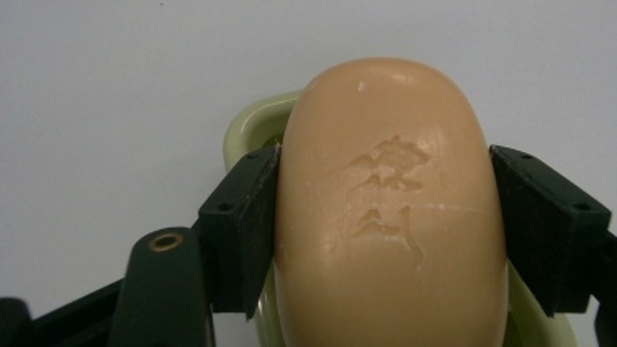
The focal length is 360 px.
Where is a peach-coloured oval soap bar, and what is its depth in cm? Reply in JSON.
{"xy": [391, 251], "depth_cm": 7.2}
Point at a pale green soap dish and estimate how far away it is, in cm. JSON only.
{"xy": [256, 128], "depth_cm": 13.2}
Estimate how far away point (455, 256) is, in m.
0.073
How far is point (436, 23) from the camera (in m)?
0.201
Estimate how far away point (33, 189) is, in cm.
15.1
